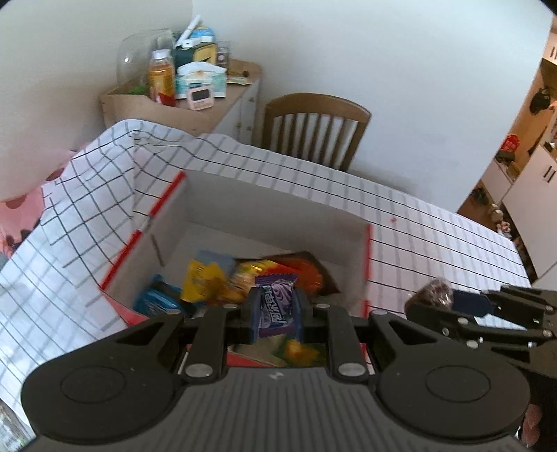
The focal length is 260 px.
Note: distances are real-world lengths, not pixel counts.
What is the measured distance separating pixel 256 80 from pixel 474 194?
252.9 centimetres

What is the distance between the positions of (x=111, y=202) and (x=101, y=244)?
8.6 cm

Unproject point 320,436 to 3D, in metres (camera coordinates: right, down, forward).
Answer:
(0.008, 0.039, 0.038)

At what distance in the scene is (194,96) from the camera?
0.60 meters

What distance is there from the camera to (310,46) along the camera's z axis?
0.86 meters

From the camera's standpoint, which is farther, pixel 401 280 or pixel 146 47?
pixel 146 47

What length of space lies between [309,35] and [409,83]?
0.47 meters

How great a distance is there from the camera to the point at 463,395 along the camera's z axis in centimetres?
3.9

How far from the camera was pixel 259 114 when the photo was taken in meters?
1.13

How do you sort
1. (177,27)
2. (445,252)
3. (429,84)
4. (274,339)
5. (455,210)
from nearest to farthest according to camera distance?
(274,339) < (445,252) < (177,27) < (429,84) < (455,210)

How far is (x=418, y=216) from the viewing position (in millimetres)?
541

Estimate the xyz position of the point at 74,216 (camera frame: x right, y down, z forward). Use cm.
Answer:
(-34.5, -2.6, 34.8)

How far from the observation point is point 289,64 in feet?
3.08

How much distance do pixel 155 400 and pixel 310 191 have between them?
504 millimetres

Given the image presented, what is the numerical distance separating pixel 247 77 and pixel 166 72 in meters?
0.48

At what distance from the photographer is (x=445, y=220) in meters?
0.56

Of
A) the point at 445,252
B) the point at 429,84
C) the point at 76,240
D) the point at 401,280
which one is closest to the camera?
the point at 76,240

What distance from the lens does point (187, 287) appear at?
0.992 ft

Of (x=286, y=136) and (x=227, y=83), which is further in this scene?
(x=286, y=136)

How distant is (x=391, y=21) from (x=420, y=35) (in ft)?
0.43

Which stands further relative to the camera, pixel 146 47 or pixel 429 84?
pixel 429 84

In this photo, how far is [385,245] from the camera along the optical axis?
1.522 ft

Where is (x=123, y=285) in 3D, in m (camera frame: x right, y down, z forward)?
(-0.172, 0.061, 0.253)
